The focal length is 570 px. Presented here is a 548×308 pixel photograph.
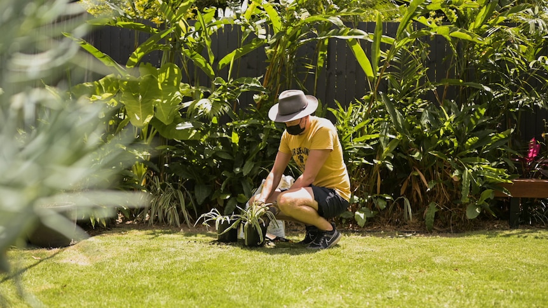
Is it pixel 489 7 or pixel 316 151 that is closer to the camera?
pixel 316 151

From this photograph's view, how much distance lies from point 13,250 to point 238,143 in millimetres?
2284

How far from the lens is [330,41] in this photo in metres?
5.78

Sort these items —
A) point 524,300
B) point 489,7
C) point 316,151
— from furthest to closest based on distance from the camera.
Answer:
point 489,7, point 316,151, point 524,300

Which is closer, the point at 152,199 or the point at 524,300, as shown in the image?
the point at 524,300

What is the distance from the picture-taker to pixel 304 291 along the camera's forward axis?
2.69 meters

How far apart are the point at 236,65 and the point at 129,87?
1.52 m

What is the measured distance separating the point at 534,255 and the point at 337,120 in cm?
204

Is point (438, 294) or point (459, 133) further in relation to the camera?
point (459, 133)

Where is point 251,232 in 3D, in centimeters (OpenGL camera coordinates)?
(-15, -52, -375)

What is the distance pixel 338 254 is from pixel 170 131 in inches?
77.5

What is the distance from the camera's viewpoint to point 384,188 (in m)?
5.15

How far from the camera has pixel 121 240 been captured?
4086 millimetres

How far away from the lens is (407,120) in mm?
4918

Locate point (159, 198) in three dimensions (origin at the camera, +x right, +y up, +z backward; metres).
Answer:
(-1.00, -0.39, -5.00)

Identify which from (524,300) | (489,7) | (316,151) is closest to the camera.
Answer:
(524,300)

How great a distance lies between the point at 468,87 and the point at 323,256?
2.62m

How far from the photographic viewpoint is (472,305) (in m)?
2.49

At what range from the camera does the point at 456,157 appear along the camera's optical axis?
4730 mm

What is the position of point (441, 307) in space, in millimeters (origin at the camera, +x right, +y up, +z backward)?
(724, -662, -2461)

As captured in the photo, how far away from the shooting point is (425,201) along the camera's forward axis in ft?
16.2

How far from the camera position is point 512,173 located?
5312 millimetres

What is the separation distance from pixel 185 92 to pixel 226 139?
1.82ft
